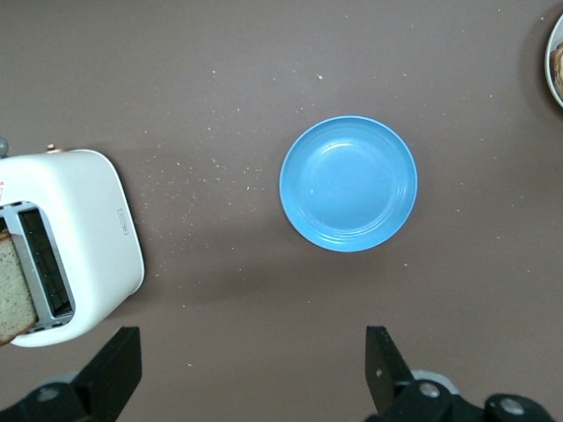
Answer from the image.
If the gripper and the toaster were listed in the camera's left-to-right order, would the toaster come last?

No.

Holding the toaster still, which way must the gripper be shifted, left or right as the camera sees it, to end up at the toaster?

Left.

